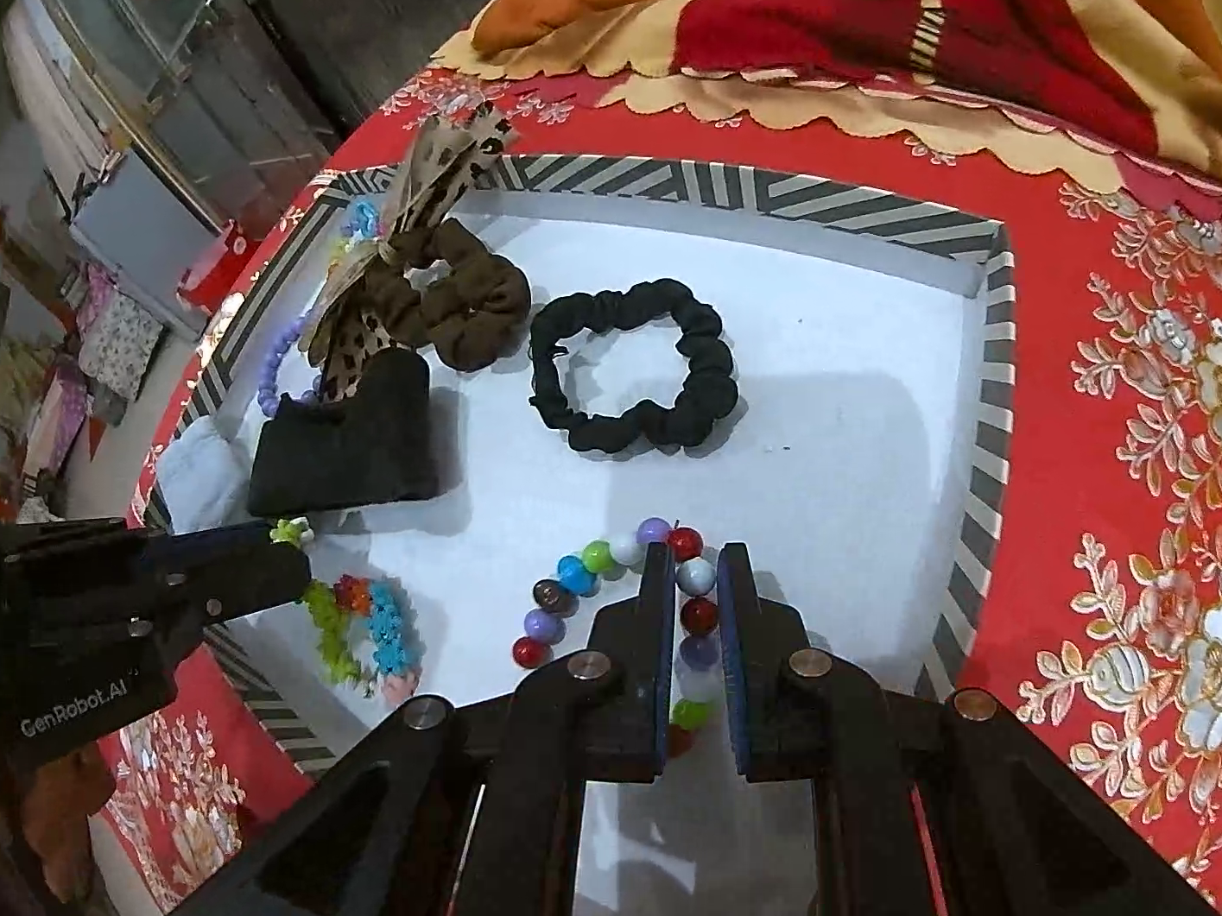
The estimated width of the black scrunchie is 61 millimeters.
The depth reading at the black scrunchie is 153 millimeters.
